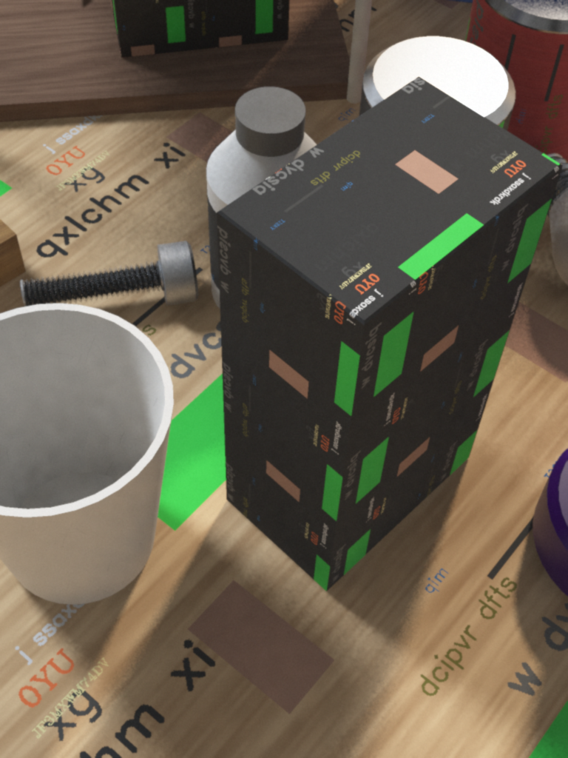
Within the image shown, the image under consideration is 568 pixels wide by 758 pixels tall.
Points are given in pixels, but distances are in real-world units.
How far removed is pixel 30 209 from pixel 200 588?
9.52 inches

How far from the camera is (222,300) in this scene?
359 millimetres

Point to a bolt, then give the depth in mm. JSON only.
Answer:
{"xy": [165, 274], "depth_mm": 513}

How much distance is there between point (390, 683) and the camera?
1.394 feet

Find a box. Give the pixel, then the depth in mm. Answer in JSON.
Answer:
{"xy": [370, 318], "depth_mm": 303}

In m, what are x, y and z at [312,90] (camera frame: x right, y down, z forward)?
(0.017, -0.170, 0.625)

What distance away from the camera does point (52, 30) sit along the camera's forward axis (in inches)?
25.35

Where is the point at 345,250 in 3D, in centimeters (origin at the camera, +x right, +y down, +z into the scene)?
(1.8, -3.8, 31.7)

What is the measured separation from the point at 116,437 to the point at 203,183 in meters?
0.193

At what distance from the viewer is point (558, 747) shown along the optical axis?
41.2 cm

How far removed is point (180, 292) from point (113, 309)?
0.039m

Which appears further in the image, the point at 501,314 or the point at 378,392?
the point at 501,314

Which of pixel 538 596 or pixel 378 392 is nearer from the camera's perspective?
pixel 378 392

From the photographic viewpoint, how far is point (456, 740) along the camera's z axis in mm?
412

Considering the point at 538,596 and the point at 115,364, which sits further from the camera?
the point at 538,596

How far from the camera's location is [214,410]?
1.640 ft

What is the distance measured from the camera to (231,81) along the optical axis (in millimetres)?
621

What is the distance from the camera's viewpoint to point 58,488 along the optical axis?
0.468m

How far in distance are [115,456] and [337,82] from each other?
284mm
